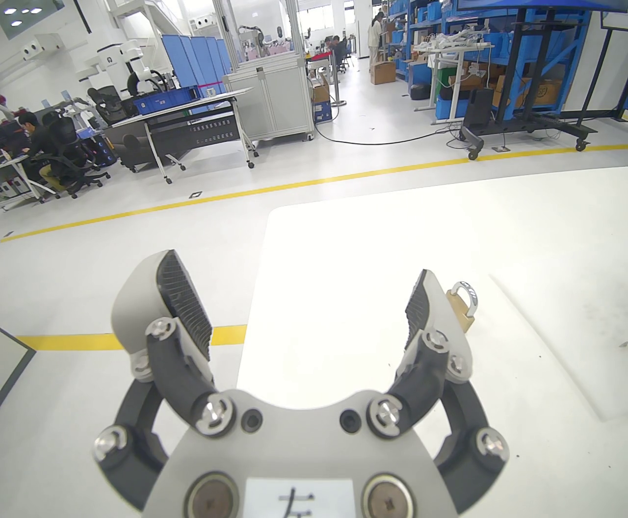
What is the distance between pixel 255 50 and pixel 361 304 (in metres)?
3.349

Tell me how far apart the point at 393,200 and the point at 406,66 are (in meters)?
5.785

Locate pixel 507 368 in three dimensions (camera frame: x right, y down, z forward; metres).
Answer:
(0.223, 0.121, 0.245)

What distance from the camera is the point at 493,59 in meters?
2.168

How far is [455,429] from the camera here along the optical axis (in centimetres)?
7.3

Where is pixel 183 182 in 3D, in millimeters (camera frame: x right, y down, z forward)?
(-1381, -868, 2617)

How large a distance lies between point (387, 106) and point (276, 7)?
6.599 feet

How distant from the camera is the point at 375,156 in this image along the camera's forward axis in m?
2.277

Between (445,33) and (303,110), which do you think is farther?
(445,33)

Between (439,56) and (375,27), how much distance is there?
127.58 inches

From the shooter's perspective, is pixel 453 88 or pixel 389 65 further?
pixel 389 65

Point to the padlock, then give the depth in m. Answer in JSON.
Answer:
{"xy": [463, 305], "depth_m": 0.276}

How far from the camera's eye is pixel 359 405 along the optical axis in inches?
2.48

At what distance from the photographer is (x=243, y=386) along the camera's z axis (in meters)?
0.282

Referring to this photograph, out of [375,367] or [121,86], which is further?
[121,86]

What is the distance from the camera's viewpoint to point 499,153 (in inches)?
75.95

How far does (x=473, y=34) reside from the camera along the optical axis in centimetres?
222.9

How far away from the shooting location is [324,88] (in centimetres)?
331.4
